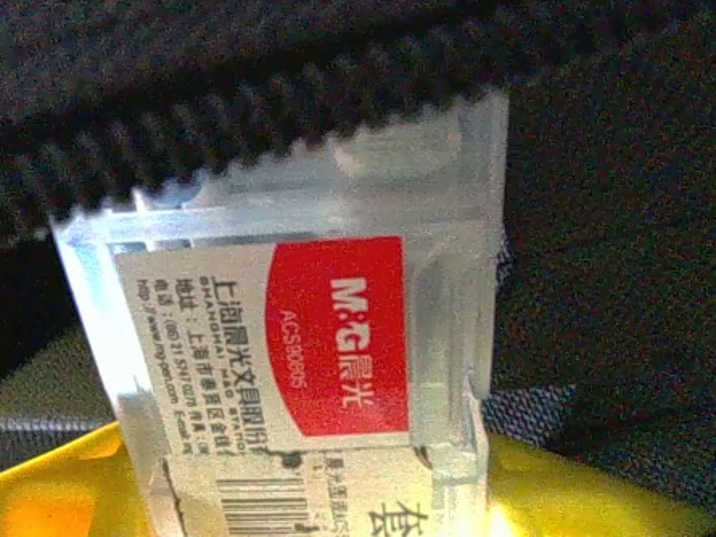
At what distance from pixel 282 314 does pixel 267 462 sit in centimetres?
1.9

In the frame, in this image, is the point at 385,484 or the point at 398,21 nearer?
the point at 398,21

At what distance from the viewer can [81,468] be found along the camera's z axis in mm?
75

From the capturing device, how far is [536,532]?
67 mm

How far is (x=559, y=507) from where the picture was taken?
75 mm

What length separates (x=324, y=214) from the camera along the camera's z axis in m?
0.059

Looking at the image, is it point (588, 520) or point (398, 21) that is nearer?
point (398, 21)

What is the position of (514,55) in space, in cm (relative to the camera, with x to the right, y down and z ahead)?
(1.2, -1.6, 4.8)

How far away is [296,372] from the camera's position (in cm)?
6.6

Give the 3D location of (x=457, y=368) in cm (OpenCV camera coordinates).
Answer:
(1.0, 1.0, 6.8)

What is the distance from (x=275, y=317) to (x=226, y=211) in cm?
1.2

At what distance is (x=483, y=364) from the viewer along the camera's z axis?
2.67 inches

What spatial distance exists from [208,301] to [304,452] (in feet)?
0.070

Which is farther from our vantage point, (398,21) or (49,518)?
(49,518)

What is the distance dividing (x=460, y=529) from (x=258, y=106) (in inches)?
2.26

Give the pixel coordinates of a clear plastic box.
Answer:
(287, 315)

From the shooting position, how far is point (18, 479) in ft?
0.235

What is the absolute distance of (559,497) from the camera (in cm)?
7.5
